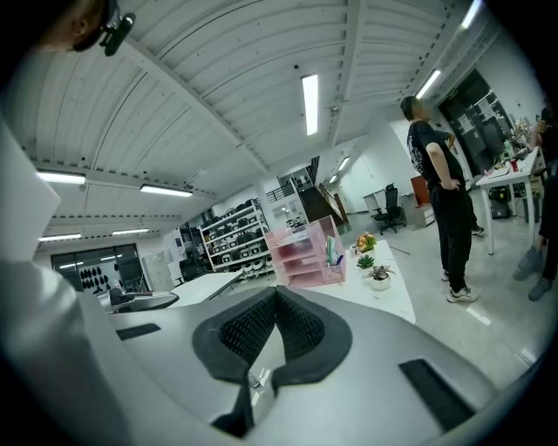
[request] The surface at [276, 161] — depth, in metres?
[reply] ~3.599 metres.
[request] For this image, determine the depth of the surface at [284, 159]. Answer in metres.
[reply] ~3.544 metres.
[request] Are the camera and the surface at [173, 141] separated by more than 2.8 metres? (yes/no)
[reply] No.
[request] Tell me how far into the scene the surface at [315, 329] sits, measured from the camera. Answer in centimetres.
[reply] ~6.2 centimetres.
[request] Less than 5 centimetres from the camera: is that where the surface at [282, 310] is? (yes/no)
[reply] No.
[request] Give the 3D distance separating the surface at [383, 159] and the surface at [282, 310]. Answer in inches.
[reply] ~171.9 inches.
